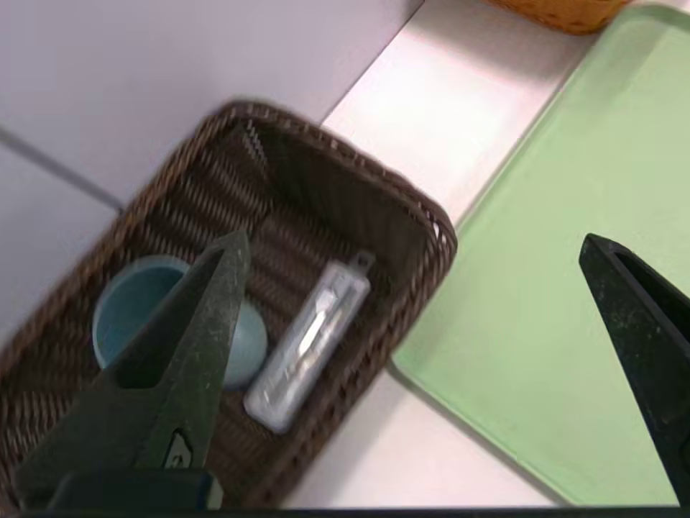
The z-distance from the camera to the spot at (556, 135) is 37.4 cm.
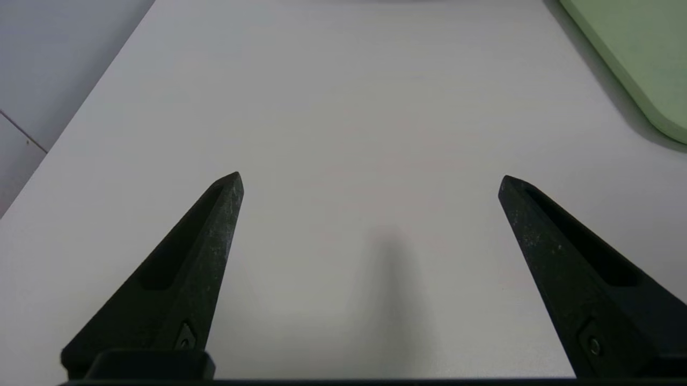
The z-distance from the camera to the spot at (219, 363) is 15.8 cm.
